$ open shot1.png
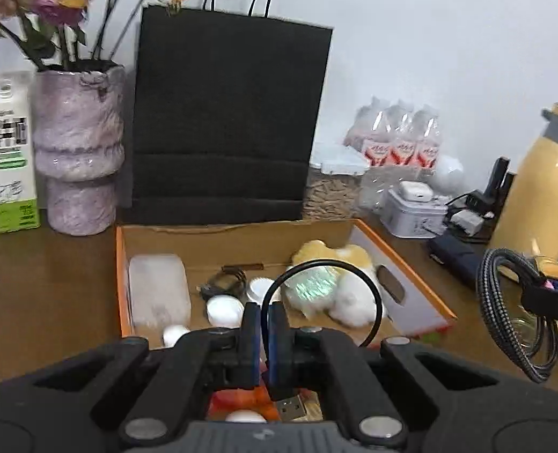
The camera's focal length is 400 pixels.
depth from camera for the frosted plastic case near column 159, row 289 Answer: The depth is 16.4 inches.
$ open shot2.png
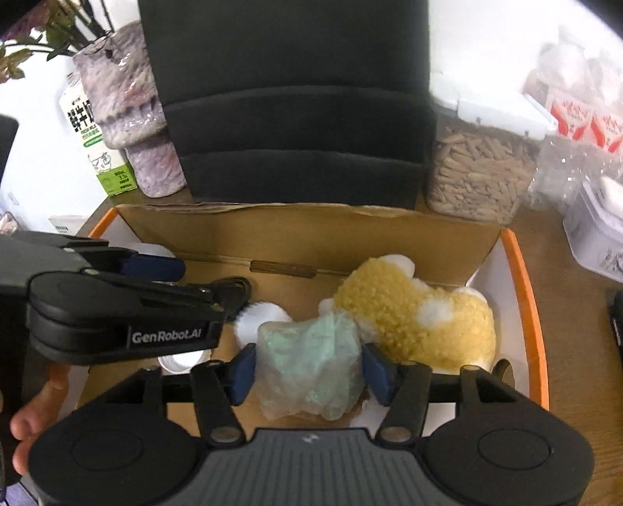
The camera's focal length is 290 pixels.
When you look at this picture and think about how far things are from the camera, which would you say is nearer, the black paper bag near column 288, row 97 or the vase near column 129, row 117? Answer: Closer: the black paper bag
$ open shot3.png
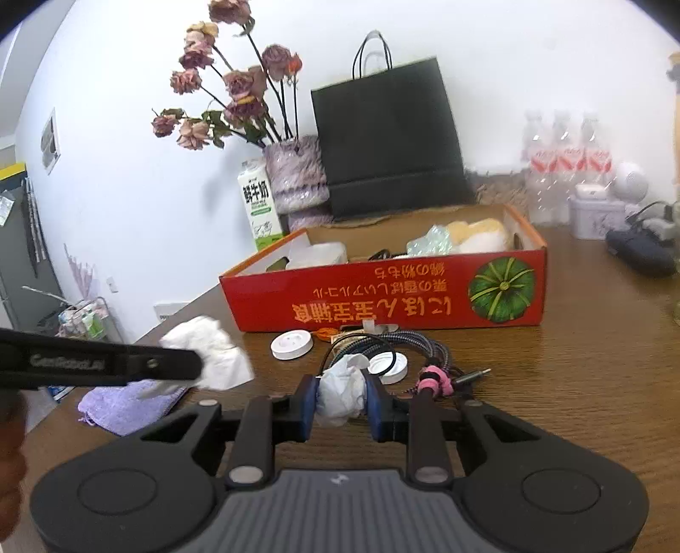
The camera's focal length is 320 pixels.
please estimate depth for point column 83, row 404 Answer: The camera is 10.1 inches from point column 83, row 404.
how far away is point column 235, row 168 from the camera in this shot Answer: About 30.0 inches from the camera.
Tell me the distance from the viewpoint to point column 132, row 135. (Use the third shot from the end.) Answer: It's about 19.5 inches away.
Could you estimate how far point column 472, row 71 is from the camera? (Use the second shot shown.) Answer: The depth is 8.3 inches.
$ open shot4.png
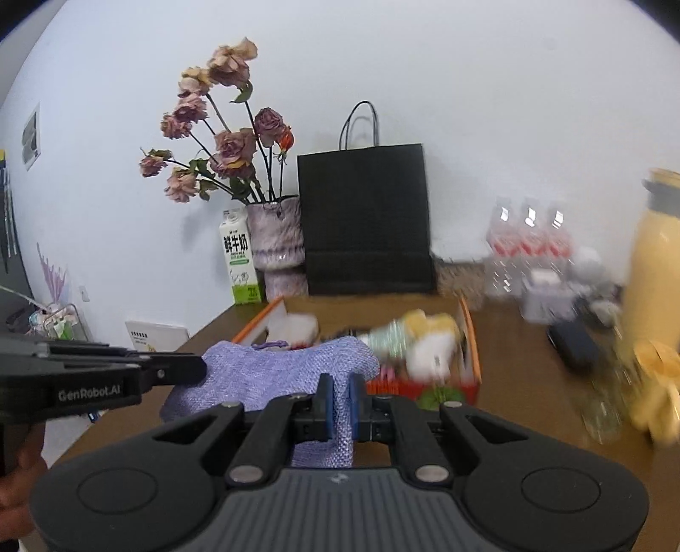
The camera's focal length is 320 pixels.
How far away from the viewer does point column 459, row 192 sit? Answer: Maybe 23.5 inches.
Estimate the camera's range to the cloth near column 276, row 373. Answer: Maybe 6.7 inches.
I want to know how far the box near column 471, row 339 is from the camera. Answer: Approximately 14.8 inches.
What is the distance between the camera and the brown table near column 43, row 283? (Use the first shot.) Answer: Its depth is about 17.0 inches.
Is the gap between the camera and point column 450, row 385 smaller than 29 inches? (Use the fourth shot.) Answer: Yes.
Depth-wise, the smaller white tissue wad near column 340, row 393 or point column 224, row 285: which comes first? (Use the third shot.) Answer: I'd say the smaller white tissue wad near column 340, row 393.
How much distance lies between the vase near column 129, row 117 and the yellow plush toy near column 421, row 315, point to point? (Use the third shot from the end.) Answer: approx 13.6 inches
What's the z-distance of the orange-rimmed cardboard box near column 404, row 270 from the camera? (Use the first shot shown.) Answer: The orange-rimmed cardboard box near column 404, row 270 sits about 18.7 inches away.
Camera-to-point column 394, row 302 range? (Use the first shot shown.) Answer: I'd say 19.0 inches.
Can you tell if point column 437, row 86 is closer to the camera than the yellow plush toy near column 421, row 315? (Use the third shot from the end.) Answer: No.
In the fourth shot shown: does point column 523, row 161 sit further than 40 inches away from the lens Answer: No.
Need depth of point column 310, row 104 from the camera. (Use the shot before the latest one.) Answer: It's 23.5 inches away.
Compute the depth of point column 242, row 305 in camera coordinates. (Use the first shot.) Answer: About 17.7 inches from the camera.
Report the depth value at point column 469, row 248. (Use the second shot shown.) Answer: 6.8 inches from the camera.
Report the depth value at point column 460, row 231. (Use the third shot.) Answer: Around 14.8 inches.
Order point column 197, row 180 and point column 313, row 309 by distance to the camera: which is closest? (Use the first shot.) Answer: That would be point column 313, row 309.
